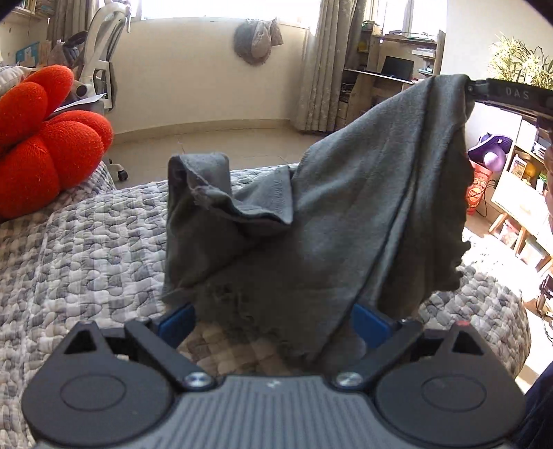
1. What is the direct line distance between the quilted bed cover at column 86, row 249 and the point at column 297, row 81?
Just about 242 cm.
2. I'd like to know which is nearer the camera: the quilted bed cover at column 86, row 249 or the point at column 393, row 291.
Pretty sure it's the point at column 393, row 291.
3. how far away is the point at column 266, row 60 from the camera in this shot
The camera is 185 cm from the point at column 266, row 60.
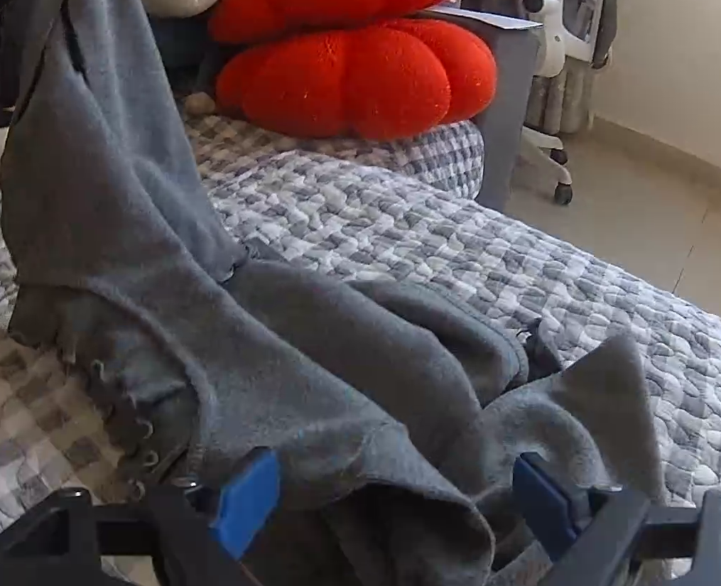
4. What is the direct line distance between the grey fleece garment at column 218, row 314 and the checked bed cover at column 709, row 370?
Just about 30 cm.
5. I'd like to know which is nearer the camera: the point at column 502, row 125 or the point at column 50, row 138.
Pretty sure it's the point at column 50, row 138.
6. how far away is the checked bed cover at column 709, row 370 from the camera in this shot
The camera is 29 cm from the checked bed cover at column 709, row 370.
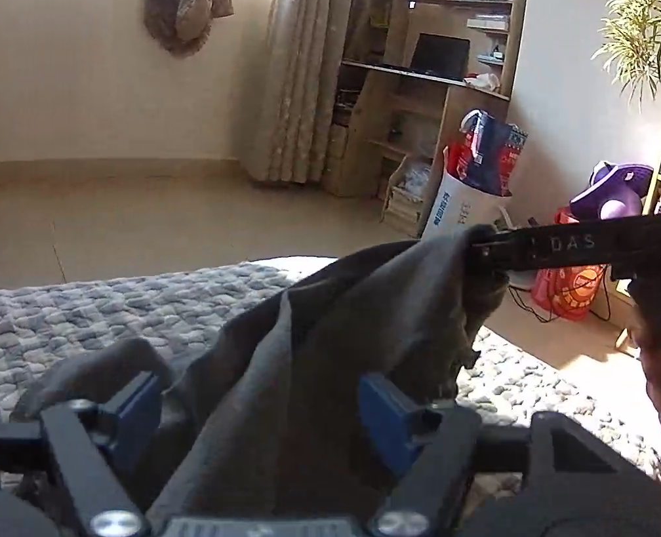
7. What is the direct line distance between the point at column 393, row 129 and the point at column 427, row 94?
Just about 34 cm.
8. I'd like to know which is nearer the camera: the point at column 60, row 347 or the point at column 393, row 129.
Pretty sure it's the point at column 60, row 347.
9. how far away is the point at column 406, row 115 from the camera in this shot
The camera is 253 cm from the point at column 406, row 115.
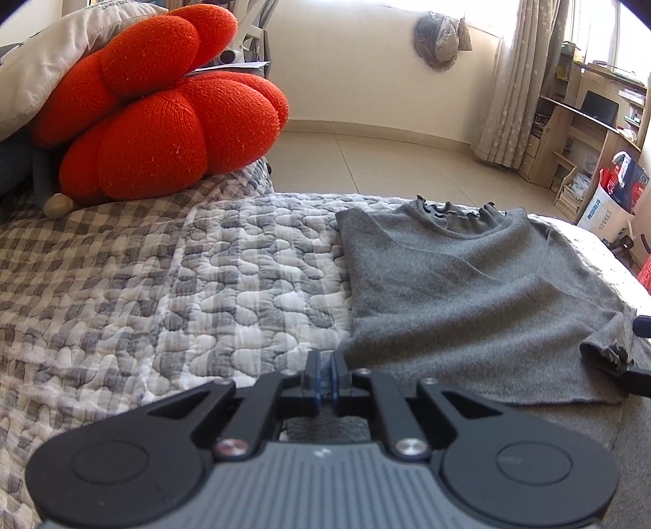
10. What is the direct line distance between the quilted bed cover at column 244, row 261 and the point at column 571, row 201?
Just about 212 cm.
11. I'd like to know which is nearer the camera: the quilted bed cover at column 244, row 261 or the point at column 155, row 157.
Pretty sure it's the quilted bed cover at column 244, row 261.
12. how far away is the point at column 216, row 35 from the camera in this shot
The camera is 29 cm from the point at column 216, row 35.
